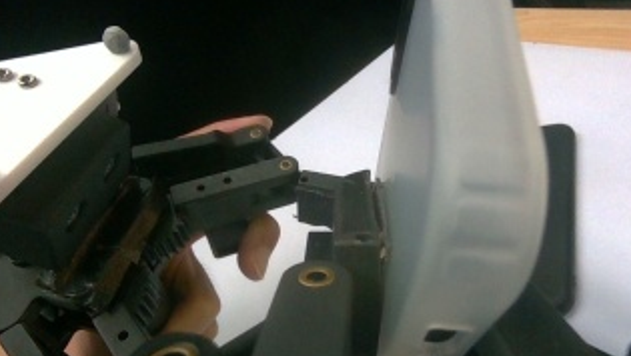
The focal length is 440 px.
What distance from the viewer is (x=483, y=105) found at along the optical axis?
0.05 meters

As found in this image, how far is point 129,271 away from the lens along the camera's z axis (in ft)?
0.47

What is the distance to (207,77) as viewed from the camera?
96.1 centimetres

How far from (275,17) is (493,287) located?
1.06 m

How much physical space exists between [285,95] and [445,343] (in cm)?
107.5

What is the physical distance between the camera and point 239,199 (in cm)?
16.8

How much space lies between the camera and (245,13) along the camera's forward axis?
978 mm

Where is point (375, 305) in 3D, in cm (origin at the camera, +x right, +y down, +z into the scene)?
(1.1, 2.3, 7.8)

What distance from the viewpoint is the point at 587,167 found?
0.968 ft

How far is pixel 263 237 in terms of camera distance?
0.19m

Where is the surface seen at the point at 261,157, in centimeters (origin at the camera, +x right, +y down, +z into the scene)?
(-2.2, -0.9, 18.1)

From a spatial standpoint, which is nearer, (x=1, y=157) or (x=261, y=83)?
(x=1, y=157)

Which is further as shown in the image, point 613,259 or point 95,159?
point 613,259

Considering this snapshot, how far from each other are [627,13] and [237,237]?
1.562 ft

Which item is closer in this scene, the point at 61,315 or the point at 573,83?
the point at 61,315

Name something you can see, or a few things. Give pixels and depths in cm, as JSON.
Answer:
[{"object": "phone case", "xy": [461, 169], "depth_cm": 4.7}]

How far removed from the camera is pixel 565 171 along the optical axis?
29.1 cm

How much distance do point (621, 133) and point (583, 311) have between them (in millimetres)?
149
